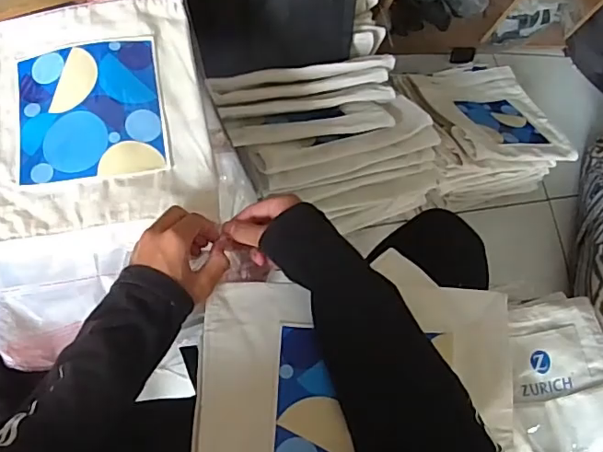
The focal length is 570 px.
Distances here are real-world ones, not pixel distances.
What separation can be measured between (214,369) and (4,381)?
19.5 cm

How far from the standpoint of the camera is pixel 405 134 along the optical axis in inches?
34.25

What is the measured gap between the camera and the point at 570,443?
0.741 meters

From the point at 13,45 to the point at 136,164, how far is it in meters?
0.214

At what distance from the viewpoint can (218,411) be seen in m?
0.437

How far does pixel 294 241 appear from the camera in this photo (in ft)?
1.621

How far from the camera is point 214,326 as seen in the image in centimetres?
48.6

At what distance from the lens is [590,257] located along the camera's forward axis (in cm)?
115.5

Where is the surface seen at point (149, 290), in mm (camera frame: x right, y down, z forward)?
(-122, 51, 443)

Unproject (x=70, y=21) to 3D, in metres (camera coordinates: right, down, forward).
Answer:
(-0.240, -0.239, 0.568)

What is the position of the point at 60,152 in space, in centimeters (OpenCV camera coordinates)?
(-23.9, -8.1, 53.6)

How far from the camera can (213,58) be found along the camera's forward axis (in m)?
0.792

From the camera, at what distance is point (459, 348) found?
48.7cm

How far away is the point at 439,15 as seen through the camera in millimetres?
1326
